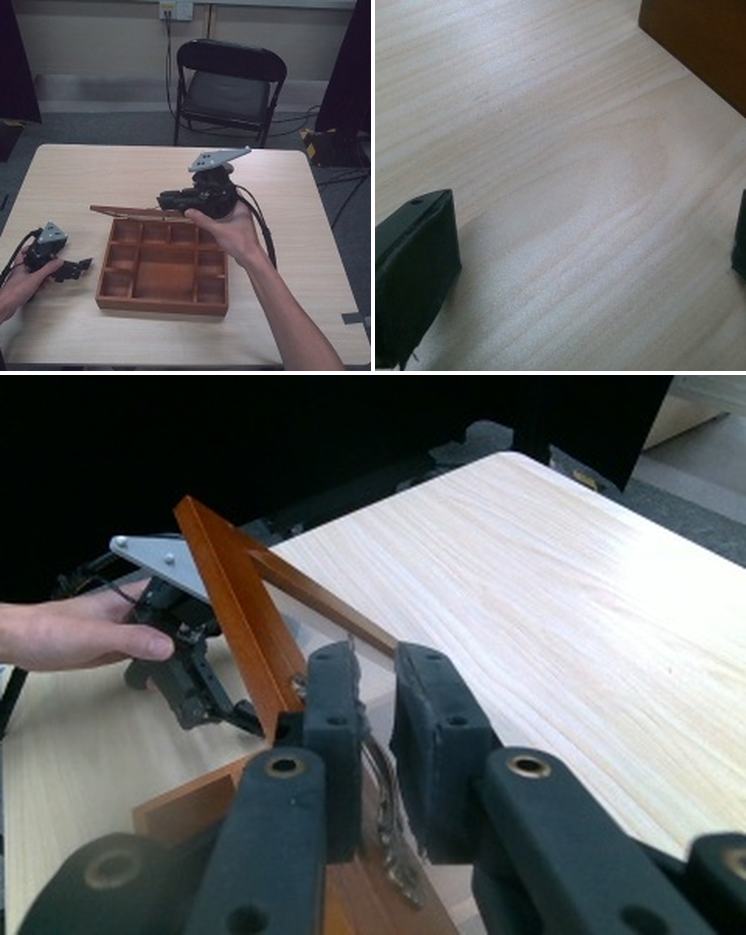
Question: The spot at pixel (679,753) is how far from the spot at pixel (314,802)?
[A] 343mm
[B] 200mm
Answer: [A] 343mm

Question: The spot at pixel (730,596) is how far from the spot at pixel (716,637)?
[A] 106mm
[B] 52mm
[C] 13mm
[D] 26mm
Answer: [B] 52mm

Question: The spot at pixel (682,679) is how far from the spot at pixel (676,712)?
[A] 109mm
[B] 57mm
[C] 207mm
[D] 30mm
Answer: [D] 30mm

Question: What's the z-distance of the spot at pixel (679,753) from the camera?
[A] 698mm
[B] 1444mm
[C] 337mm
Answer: [C] 337mm

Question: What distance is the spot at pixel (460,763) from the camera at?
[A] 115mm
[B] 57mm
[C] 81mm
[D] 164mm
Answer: [C] 81mm

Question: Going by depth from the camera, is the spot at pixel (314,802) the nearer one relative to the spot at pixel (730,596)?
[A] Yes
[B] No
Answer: [A] Yes

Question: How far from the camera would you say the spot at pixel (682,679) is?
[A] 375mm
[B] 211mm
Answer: [A] 375mm

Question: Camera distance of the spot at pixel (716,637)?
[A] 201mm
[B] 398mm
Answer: [B] 398mm

